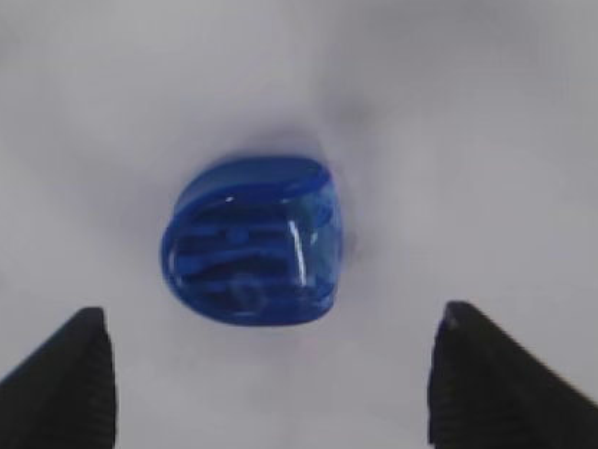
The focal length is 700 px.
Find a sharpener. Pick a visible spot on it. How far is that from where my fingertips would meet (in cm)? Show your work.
Where the fingertips would meet: pixel (268, 325), depth ≈ 12.1 cm
Sharpener: pixel (250, 239), depth ≈ 15.6 cm
Ahead = object depth - fingertip depth = 15.6 - 12.1 = 3.5 cm
Right of the fingertips ≈ -0.4 cm
Down from the fingertips ≈ -1.2 cm
Straight-line distance = √(ahead² + right² + down²) = √(3.5² + (-0.4)² + (-1.2)²) = 3.7 cm
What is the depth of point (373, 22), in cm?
15.4
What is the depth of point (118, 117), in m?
0.164
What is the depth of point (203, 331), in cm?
18.6
